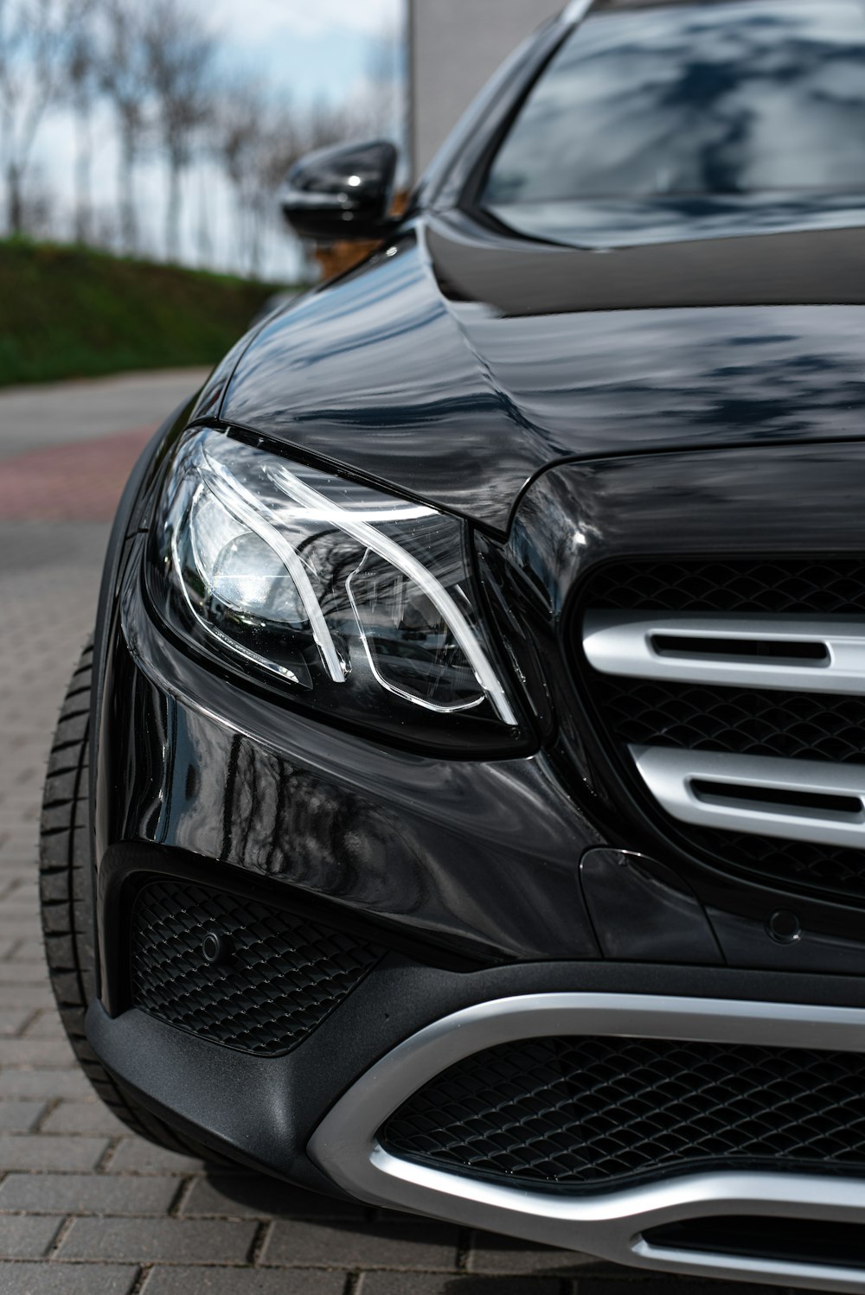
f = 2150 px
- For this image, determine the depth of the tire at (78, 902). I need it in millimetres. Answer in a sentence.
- In camera coordinates, the tire at (78, 902) has a depth of 2421 millimetres.
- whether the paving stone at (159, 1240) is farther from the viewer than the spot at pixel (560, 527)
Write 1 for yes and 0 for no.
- 1
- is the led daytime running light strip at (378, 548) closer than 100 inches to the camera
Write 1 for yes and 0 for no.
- 1
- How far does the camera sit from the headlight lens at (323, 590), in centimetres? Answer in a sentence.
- From the viewpoint of this photo, the headlight lens at (323, 590) is 205.1 centimetres away.
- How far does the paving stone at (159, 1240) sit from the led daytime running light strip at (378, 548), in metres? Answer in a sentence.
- The real-world distance between the led daytime running light strip at (378, 548) and the paving stone at (159, 1240) is approximately 0.943 metres.
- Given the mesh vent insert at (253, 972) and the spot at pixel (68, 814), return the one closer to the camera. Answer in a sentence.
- Of the spot at pixel (68, 814) and the mesh vent insert at (253, 972), the one nearer the lens is the mesh vent insert at (253, 972).
